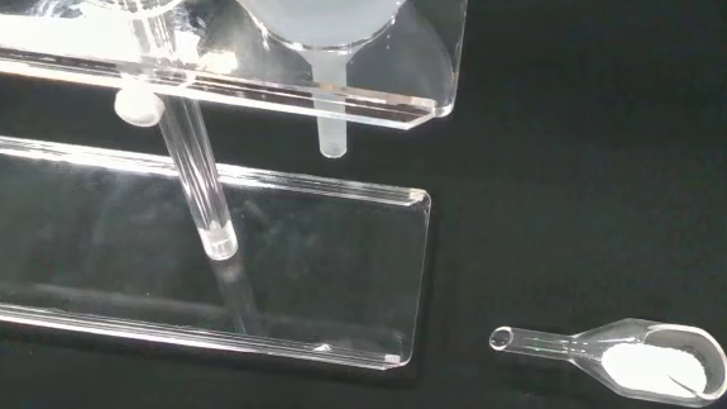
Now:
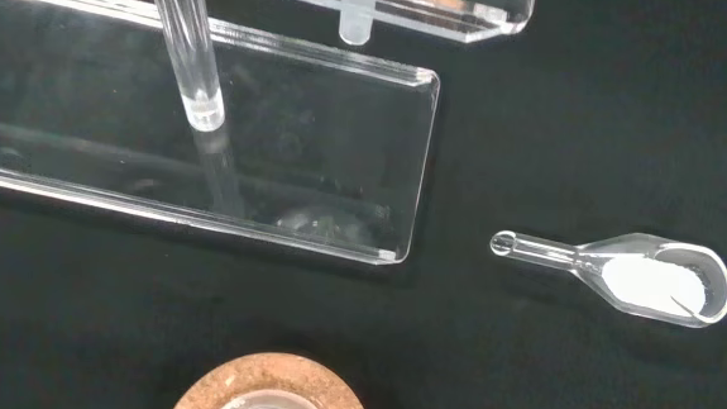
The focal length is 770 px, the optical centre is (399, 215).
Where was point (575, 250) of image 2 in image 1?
[570, 339]
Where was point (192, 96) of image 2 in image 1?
[207, 227]
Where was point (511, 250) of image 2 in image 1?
[508, 344]
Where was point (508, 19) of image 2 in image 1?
[437, 105]
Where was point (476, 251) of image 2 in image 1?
[477, 348]
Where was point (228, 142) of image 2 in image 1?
[242, 270]
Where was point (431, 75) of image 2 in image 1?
[423, 194]
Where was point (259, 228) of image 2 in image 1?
[273, 343]
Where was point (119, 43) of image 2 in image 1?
[145, 193]
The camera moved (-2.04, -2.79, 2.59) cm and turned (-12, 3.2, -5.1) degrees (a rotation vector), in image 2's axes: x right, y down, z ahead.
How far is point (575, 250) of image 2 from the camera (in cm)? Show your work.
Match in image 1: (570, 339)
Lens distortion: small
Without the rotation = (570, 339) rotated by (12, -3.2, 5.1) degrees = (519, 189)
Parallax in y = 189 - 250 = -61 px
Pixels from centre = 189 - 215 = -26 px
Depth = (focal length * move down - pixels from centre * move ahead) / parallax = (770 * (-2.79) - (-26) * 2.59) / (-61) = (-2148.3 - (-67.34)) / (-61) = -2080.96 / (-61) = 34.1 cm
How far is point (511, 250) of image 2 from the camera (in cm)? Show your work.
Match in image 1: (508, 344)
Lens distortion: small
Without the rotation = (508, 344) rotated by (12, -3.2, 5.1) degrees = (459, 188)
Parallax in y = 188 - 250 = -62 px
Pixels from centre = 188 - 215 = -27 px
Depth = (focal length * move down - pixels from centre * move ahead) / parallax = (770 * (-2.79) - (-27) * 2.59) / (-62) = (-2148.3 - (-69.93)) / (-62) = -2078.37 / (-62) = 33.5 cm
